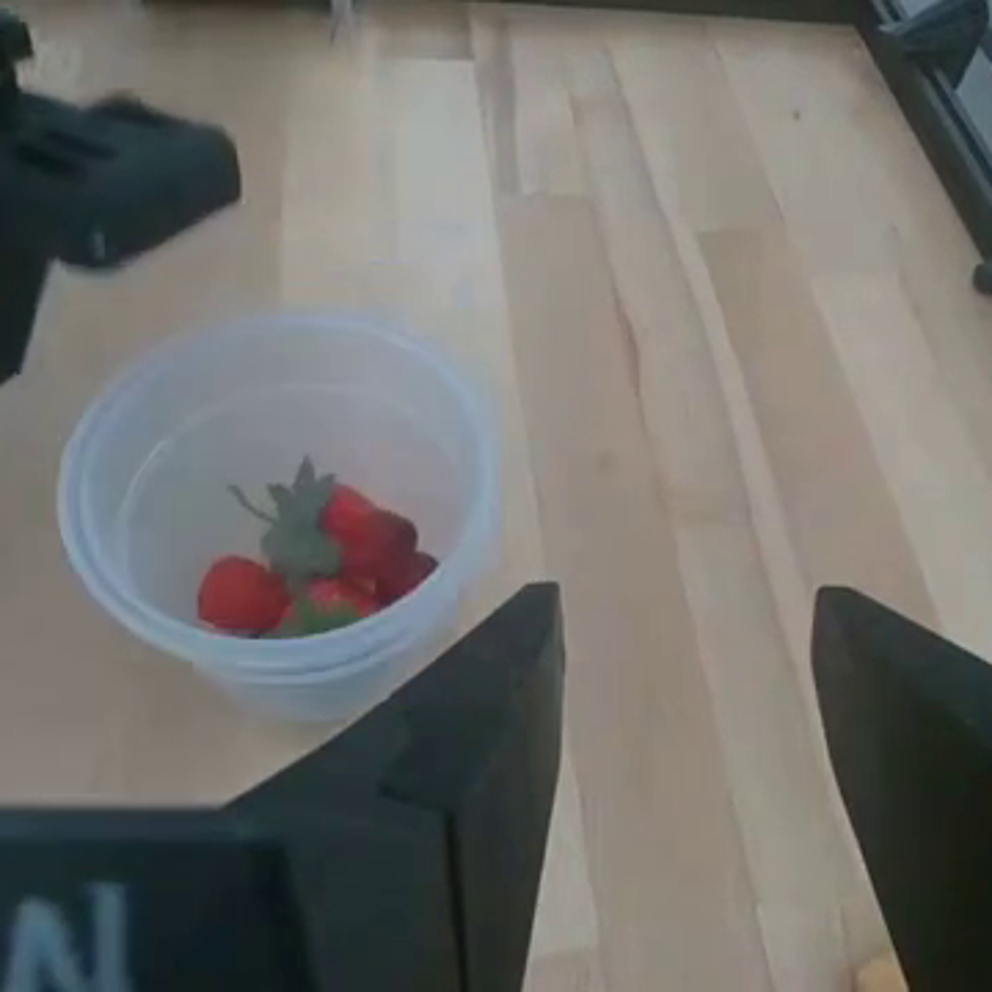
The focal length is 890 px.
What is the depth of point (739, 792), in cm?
28.5
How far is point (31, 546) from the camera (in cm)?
29.2
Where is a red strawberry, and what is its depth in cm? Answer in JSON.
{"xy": [243, 596], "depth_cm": 27.0}
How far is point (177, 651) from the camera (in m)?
0.210
